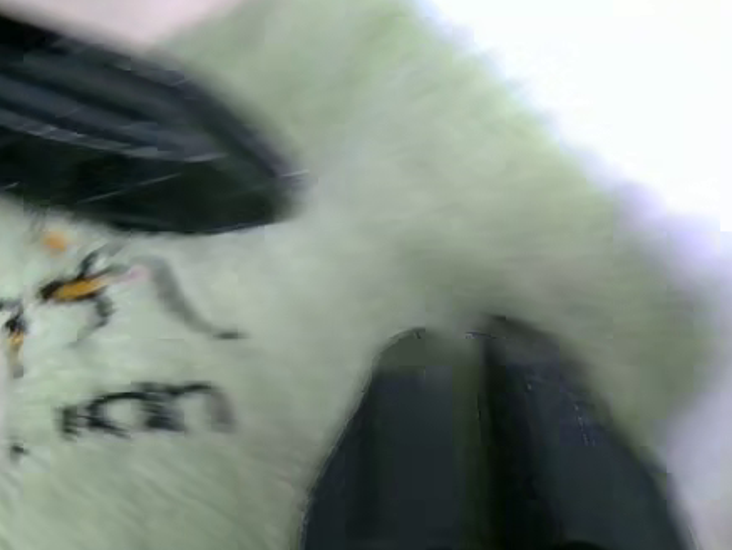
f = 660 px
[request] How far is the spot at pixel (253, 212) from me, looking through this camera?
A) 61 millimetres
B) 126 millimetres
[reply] B
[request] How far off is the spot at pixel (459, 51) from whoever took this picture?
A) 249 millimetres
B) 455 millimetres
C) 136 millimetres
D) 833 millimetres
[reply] C
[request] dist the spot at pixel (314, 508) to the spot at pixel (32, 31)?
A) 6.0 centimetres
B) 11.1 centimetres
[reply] B
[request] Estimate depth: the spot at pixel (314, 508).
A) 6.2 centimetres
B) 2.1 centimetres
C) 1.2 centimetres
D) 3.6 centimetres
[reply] A
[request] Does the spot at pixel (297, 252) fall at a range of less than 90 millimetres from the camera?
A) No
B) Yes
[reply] A
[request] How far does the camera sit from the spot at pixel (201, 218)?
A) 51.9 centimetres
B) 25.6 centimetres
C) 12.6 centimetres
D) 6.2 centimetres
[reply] C
